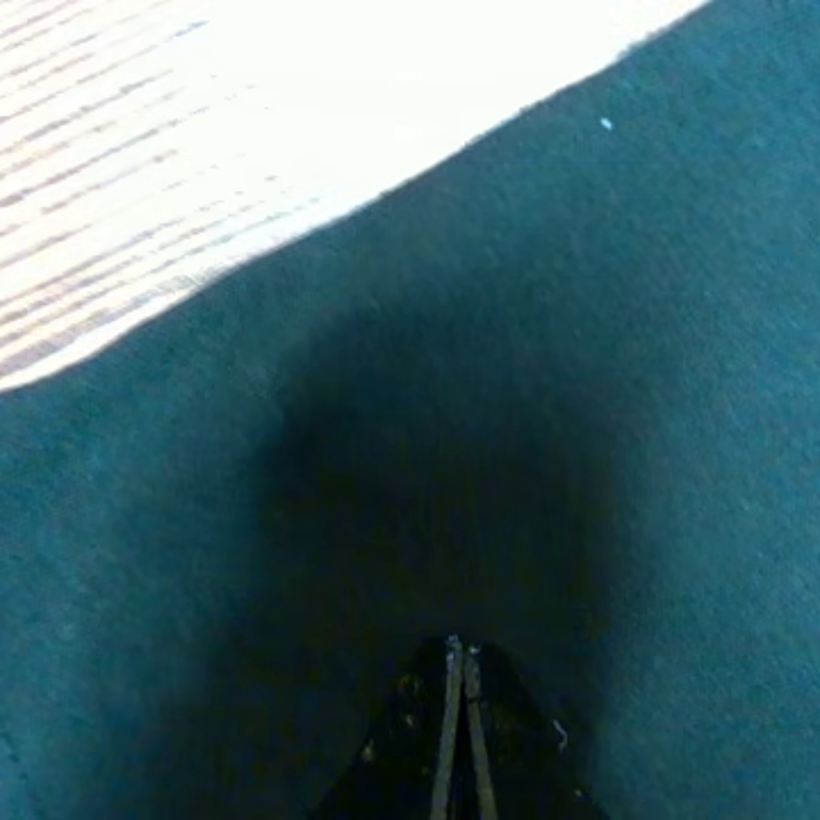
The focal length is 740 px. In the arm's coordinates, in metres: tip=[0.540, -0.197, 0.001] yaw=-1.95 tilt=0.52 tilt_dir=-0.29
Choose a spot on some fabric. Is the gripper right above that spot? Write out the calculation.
Fabric: at (700, 411)
Going straight down, the gripper lands at: (462, 660)
Offset right in the picture ≈ 0.033 m
Offset up in the picture ≈ 0.034 m
Picture right, in the arm's axes = (cos(yaw), sin(yaw)) = (cos(-1.95), sin(-1.95)) = (-0.370, -0.929)
Picture up, in the arm's axes = (-sin(yaw), cos(yaw)) = (0.929, -0.370)
Move = offset right × picture right + offset up × picture up = 0.033 × (-0.370, -0.929) + 0.034 × (0.929, -0.370) = (0.019, -0.043) m
Goal = tip + move = (0.540, -0.197) + (0.019, -0.043) = (0.559, -0.240) m
Distance to move = √(0.019² + (-0.043)²) = 0.047 m
Lined up (within 0.02 m)? 0.047 ≥ 0.02, so no
